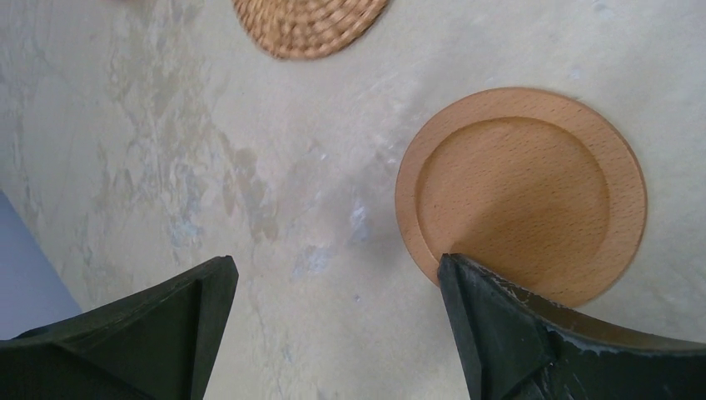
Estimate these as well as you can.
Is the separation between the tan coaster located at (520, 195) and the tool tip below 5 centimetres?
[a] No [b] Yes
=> a
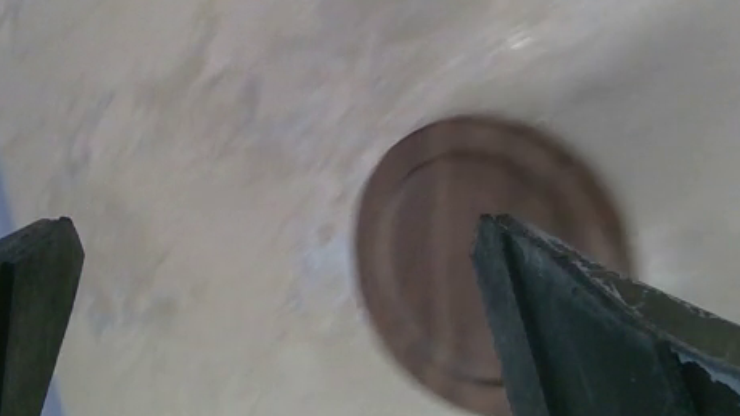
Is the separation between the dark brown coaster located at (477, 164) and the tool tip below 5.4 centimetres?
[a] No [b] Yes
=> a
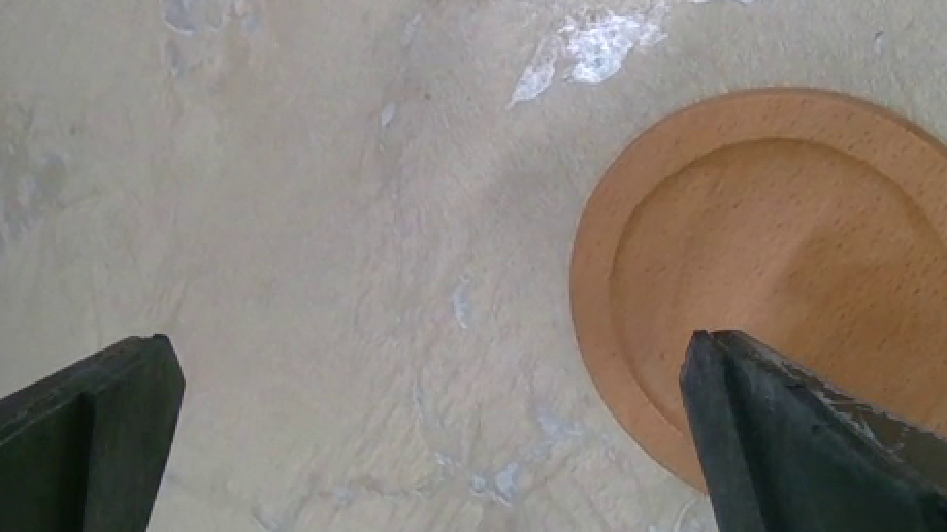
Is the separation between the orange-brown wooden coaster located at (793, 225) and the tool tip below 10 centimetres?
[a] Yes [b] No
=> a
